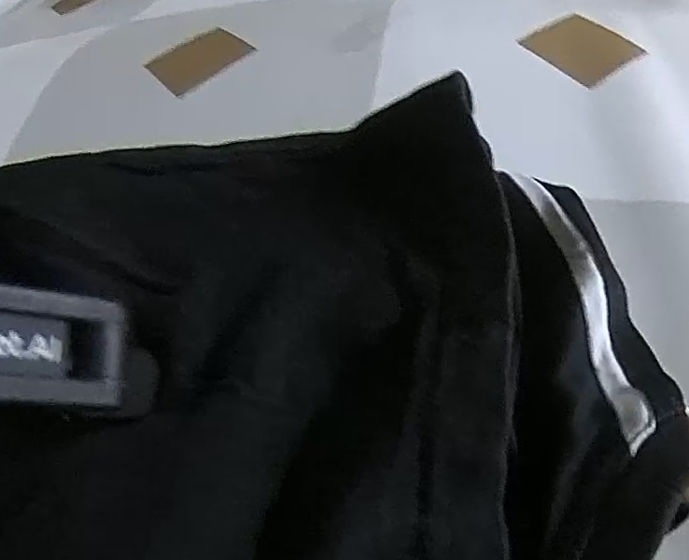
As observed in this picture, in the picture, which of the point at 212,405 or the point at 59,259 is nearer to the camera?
the point at 212,405

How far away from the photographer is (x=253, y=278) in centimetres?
17.4

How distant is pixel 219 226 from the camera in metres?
0.192

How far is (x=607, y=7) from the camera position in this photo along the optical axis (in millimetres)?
306

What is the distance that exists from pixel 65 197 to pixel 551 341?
15.1cm

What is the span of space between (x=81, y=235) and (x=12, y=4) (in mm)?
458

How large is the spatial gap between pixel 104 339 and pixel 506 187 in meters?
0.108

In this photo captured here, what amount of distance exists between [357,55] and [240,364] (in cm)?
18.0

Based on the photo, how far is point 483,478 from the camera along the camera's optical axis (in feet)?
0.435

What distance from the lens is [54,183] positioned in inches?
8.25

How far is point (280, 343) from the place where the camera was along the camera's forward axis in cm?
16.4

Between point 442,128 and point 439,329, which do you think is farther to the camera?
point 442,128

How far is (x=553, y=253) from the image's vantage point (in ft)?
0.530

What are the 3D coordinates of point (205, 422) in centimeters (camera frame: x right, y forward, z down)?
(-3.3, 15.8, 3.2)

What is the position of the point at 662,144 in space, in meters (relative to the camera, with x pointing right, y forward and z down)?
(0.116, 0.239, -0.056)

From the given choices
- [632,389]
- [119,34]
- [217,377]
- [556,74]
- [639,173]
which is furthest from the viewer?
[119,34]

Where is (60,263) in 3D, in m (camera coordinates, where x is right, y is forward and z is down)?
(-0.086, 0.202, -0.008)

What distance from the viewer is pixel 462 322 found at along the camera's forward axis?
15.3 cm

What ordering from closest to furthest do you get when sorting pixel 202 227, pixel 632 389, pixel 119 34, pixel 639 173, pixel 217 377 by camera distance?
1. pixel 632 389
2. pixel 217 377
3. pixel 202 227
4. pixel 639 173
5. pixel 119 34

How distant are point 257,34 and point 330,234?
188mm

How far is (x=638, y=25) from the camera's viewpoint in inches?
11.52

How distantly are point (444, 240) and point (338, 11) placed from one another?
0.676 ft

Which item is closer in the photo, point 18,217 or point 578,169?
point 18,217
